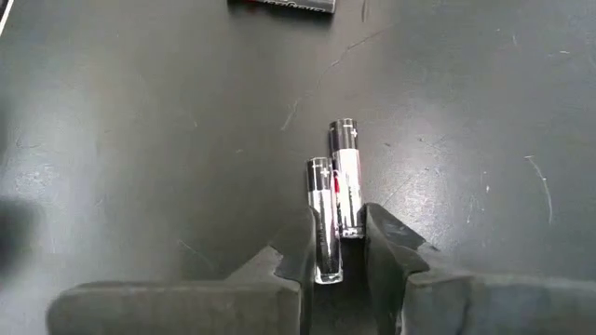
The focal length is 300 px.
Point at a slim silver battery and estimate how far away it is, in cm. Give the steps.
Location: (319, 175)
Edges: (319, 157), (329, 283)
Apparent size = sqrt((329 - 319)^2 + (283 - 157)^2) = 126 px
Actual size: about 4.1 cm
Distance from the camera = focal length * actual size / apparent size = 300 * 4.1 / 126 = 9.8 cm
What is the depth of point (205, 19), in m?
0.120
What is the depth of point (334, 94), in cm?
11.5
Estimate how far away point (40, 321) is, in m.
0.101
